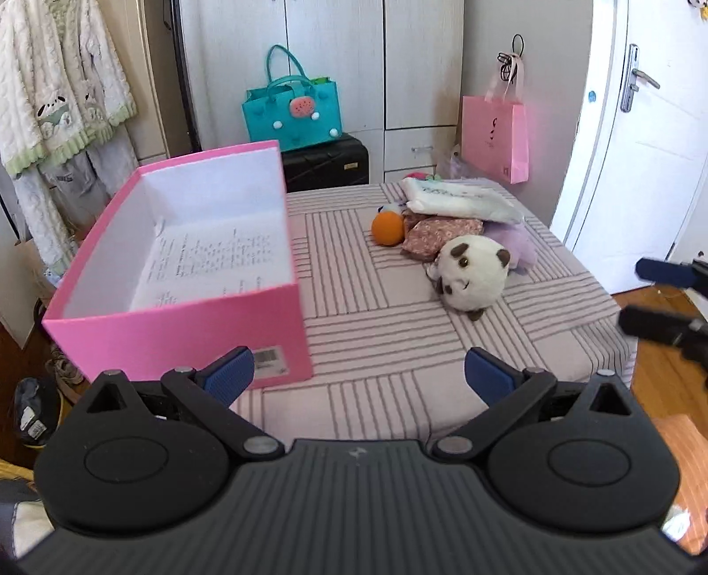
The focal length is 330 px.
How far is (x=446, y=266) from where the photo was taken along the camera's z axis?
293 millimetres

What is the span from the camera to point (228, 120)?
3.308ft

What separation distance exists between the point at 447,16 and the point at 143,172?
121.5 centimetres

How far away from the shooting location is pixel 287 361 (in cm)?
23.5

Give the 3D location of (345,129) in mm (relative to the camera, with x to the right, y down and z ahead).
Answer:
(-40, -543, 1173)

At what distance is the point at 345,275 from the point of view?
360mm

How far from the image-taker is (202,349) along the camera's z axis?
208 mm

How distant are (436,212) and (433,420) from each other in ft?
0.702

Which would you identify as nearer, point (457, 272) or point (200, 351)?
point (200, 351)

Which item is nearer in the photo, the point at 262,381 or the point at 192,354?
the point at 192,354

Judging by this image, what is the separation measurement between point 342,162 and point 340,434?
0.926 m

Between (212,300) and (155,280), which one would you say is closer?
(212,300)

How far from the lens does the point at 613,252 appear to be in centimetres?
100.2

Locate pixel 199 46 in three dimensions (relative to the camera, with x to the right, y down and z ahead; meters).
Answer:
(-0.515, -0.746, 0.805)

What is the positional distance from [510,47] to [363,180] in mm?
716

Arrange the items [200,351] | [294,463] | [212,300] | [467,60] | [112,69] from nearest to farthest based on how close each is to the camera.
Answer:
1. [294,463]
2. [212,300]
3. [200,351]
4. [112,69]
5. [467,60]

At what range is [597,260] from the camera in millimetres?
1016

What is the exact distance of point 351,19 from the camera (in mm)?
896

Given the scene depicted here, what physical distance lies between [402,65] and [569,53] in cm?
63.6

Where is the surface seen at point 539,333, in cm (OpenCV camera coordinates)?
(18.3, 6.1, 29.0)

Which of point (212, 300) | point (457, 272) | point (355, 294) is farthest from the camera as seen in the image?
point (355, 294)

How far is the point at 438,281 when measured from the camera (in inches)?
12.53

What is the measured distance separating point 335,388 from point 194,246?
0.275m
